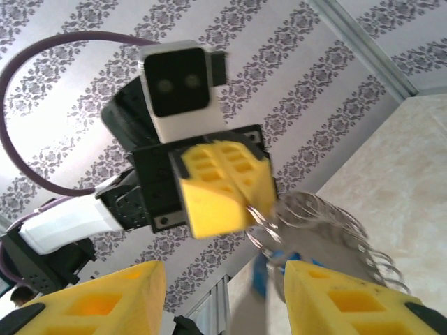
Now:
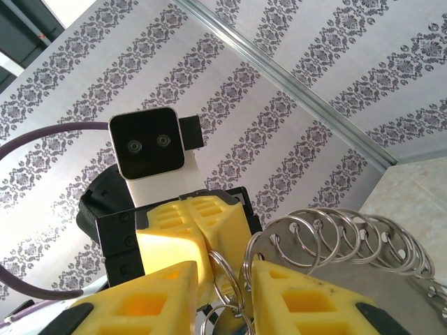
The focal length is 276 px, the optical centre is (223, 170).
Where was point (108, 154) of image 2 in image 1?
[117, 66]
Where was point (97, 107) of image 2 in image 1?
[102, 12]
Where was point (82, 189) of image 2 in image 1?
[93, 101]
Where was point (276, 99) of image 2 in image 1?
[297, 12]
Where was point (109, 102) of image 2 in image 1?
[115, 7]
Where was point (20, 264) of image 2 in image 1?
[43, 169]
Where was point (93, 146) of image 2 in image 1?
[101, 57]
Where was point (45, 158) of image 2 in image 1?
[53, 67]
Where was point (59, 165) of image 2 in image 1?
[68, 75]
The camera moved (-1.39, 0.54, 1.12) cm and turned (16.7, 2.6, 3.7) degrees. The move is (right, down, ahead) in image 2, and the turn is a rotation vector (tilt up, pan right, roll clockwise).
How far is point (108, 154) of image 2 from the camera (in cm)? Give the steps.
In image 1: (117, 66)
Lens distortion: small
With the camera's turn undone = (117, 66) rotated by (-16.7, -2.6, -3.7) degrees = (105, 157)
Shift in x = 105 - 108 = -3 px, too small to triangulate
Depth ≈ 73.6 cm
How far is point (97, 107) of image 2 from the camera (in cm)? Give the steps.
In image 1: (102, 12)
Lens distortion: small
With the camera's turn undone = (102, 12) rotated by (-16.7, -2.6, -3.7) degrees = (94, 111)
Shift in y = 111 - 107 = 4 px, too small to triangulate
Depth ≈ 74.5 cm
